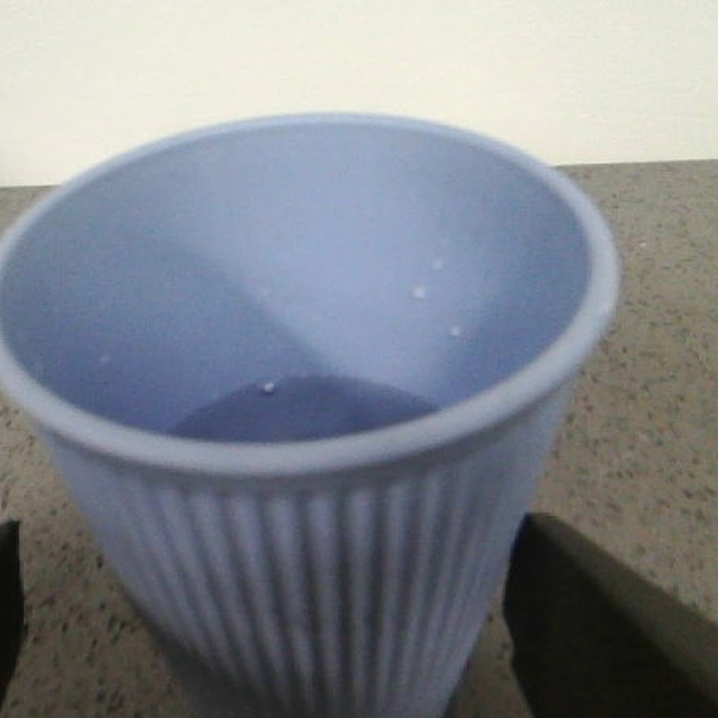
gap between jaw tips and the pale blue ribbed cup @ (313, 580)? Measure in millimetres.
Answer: Close to 34 mm.
